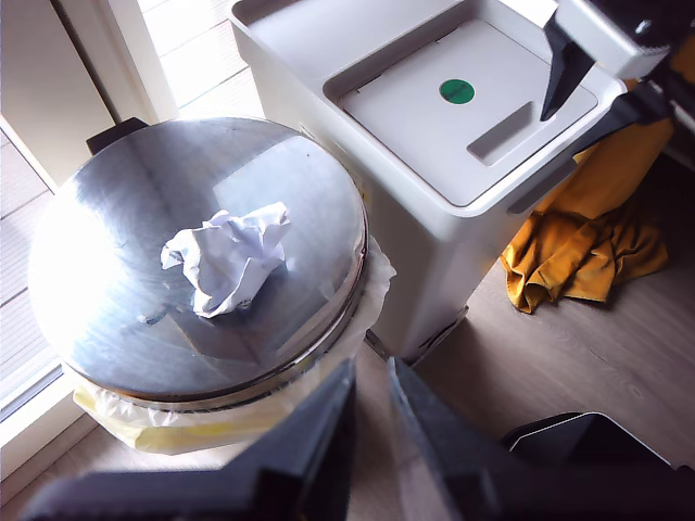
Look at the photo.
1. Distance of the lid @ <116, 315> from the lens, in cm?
39.6
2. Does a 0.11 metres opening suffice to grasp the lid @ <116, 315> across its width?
no
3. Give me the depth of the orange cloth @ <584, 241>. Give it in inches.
46.9
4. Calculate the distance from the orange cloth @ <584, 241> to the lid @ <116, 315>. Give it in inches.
42.9
